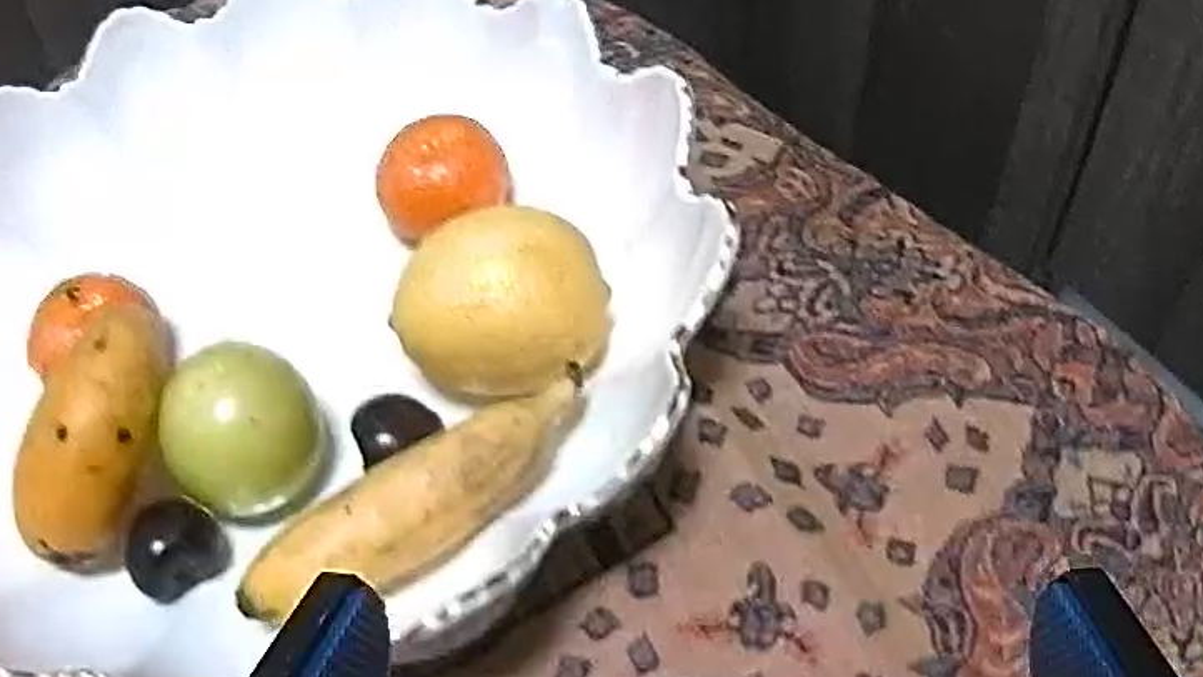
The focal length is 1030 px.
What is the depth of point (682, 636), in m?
0.264
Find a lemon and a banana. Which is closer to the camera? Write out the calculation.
Lemon: pixel (504, 297), depth ≈ 27.2 cm
Banana: pixel (447, 486), depth ≈ 24.8 cm
Depths: 24.8 < 27.2
Closer: banana
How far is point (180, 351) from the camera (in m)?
0.314
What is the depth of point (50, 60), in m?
0.466
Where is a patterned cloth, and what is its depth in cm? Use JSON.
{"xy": [790, 644], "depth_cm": 25.9}
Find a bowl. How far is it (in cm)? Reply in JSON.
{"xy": [207, 162], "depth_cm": 35.4}
